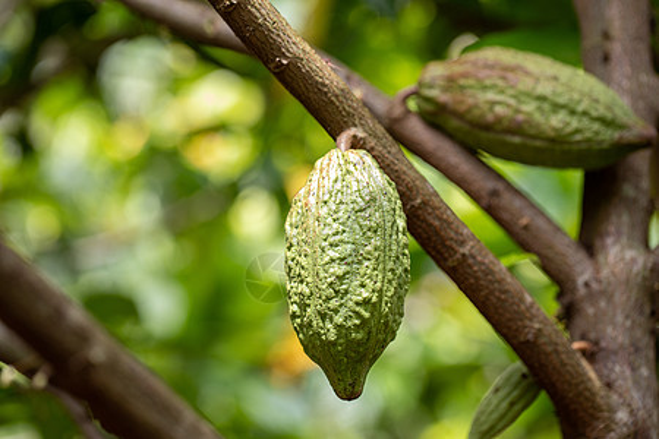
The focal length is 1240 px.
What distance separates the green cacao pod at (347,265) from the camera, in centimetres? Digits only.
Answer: 83.9
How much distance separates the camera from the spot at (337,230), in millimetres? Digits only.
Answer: 846
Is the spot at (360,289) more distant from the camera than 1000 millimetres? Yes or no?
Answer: no
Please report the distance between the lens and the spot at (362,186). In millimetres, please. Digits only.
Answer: 852
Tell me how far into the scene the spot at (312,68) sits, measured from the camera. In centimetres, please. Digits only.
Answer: 86.5
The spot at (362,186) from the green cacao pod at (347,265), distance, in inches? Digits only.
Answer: 2.2
